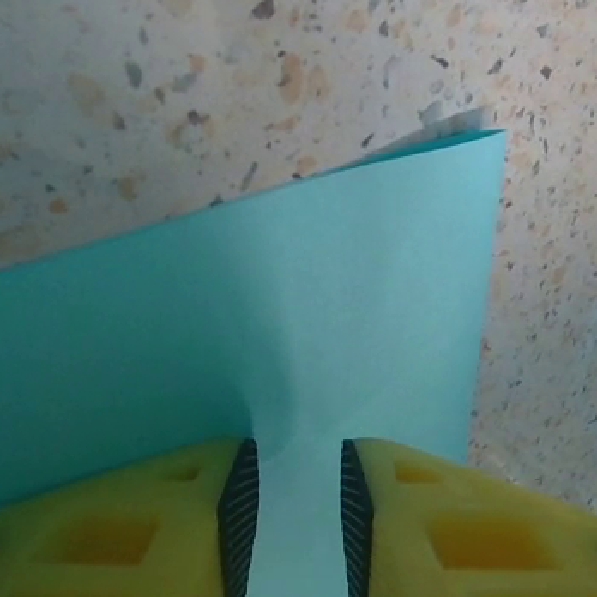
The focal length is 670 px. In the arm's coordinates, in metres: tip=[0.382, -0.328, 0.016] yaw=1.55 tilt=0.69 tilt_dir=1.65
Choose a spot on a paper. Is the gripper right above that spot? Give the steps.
Paper: pixel (304, 316)
Going straight down, the gripper lands at: (284, 457)
Offset right in the picture ~ 0.003 m
Offset up in the picture ~ 0.023 m
Picture right, in the arm's axes = (cos(yaw), sin(yaw)) = (cos(1.55), sin(1.55)) = (0.021, 1.000)
Picture up, in the arm's axes = (-sin(yaw), cos(yaw)) = (-1.000, 0.021)
Move = offset right * picture right + offset up * picture up = 0.003 * (0.021, 1.000) + 0.023 * (-1.000, 0.021) = (-0.023, 0.003) m
Goal = tip + move = (0.382, -0.328) + (-0.023, 0.003) = (0.359, -0.325) m
Length of the move = sqrt((-0.023)**2 + 0.003**2) = 0.023 m
Lined up (within 0.02 m)? 0.023 >= 0.02, so no
